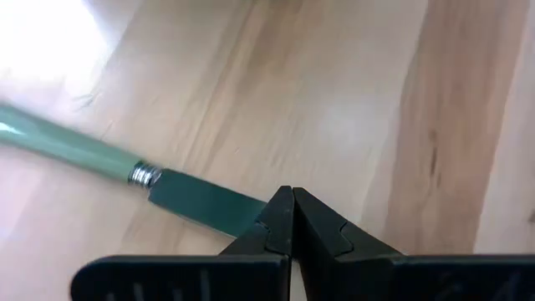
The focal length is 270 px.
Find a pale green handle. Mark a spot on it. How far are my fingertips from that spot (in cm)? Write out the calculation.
Where the fingertips would meet: at (294, 199), depth ~ 11.0 cm
Pale green handle: at (28, 132), depth ~ 11.8 cm
Ahead = object depth - fingertip depth = 11.8 - 11.0 = 0.8 cm
Right of the fingertips ~ -11.6 cm
Down from the fingertips ~ -2.8 cm
Straight-line distance = sqrt(ahead**2 + right**2 + down**2) = sqrt(0.8**2 + (-11.6)**2 + (-2.8)**2) = 12.0 cm
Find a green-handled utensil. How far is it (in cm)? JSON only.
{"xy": [203, 201], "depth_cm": 10.9}
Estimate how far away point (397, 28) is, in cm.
12.1
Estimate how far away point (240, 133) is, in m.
0.115
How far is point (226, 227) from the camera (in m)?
0.106
